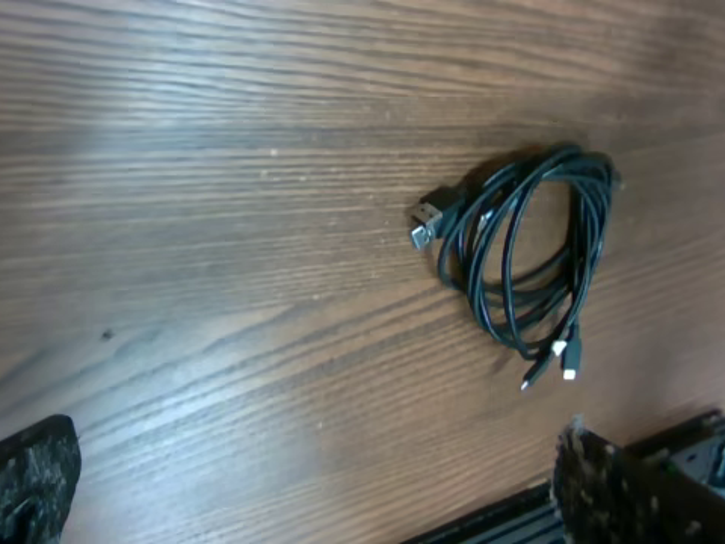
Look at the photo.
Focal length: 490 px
> what depth is the spot at (642, 47) at
0.332 meters
> If you measured from the camera, would the spot at (533, 62) or the spot at (106, 387) be closer?
The spot at (106, 387)
> From this vantage point, how far off is the spot at (417, 70)?
0.255 meters
> Let me know the depth of the spot at (310, 215).
0.249 meters
> From the camera, how far is the spot at (59, 380)?
0.210 meters
> Any idea how far the spot at (59, 380) is from the spot at (417, 70)?
0.229 meters
> I want to know how far the spot at (339, 198) is from the camera.
0.255 meters
